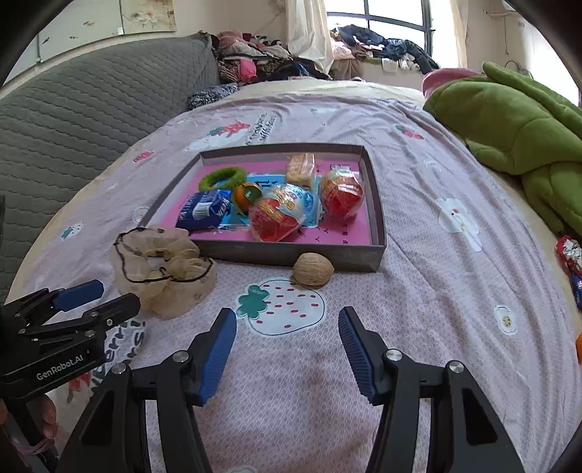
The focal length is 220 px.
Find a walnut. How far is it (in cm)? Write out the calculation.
Location: (313, 270)
Opposite edges: (294, 264), (331, 277)
Size in pixels = √((331 − 294)² + (277 − 264)²) = 39 px
Physical size ≈ 3.4 cm
Depth = focal length × physical size / size in pixels = 220 × 3.4 / 39 = 19.2 cm
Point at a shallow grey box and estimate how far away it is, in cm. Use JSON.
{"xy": [291, 254], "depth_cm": 20.6}
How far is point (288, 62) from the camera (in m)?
1.317
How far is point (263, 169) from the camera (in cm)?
34.4
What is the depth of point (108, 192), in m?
0.390
